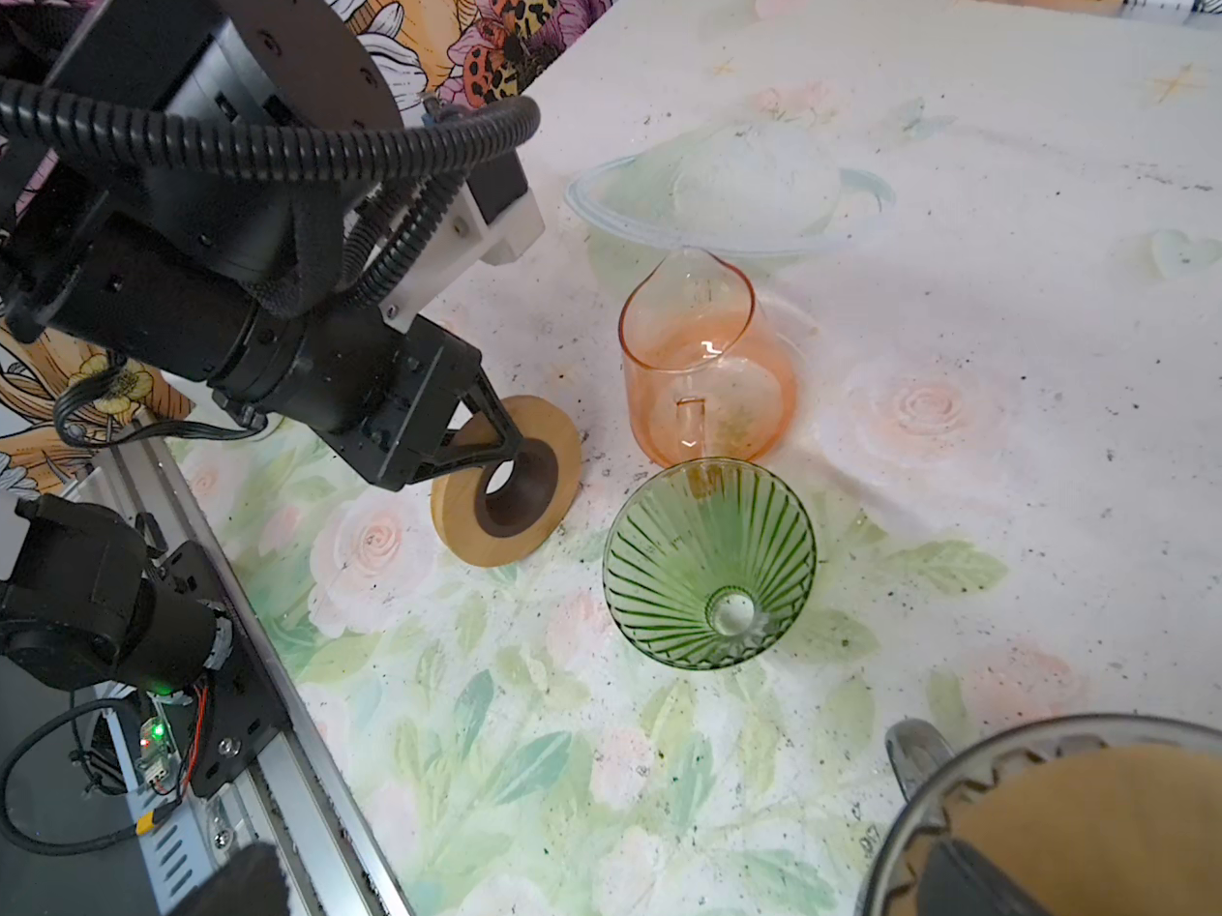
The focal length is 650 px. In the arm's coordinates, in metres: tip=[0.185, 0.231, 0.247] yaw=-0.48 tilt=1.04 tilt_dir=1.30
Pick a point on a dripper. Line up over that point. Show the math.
Dripper: pixel (708, 563)
Going straight down, the gripper lands at: (781, 900)
Gap right in the image ≈ -0.013 m
Gap up in the image ≈ 0.143 m
Image right, in the arm's axes = (cos(yaw), sin(yaw)) = (cos(-0.48), sin(-0.48)) = (0.887, -0.462)
Image up, in the arm's axes = (-sin(yaw), cos(yaw)) = (0.462, 0.887)
Move = gap right · image right + gap up · image up = -0.013 · (0.887, -0.462) + 0.143 · (0.462, 0.887) = (0.055, 0.133) m
New position = tip + move = (0.185, 0.231) + (0.055, 0.133) = (0.240, 0.364) m
Distance to move = √(0.055² + 0.133²) = 0.144 m
Lined up to begin with (within 0.02 m)? 0.144 ≥ 0.02, so no
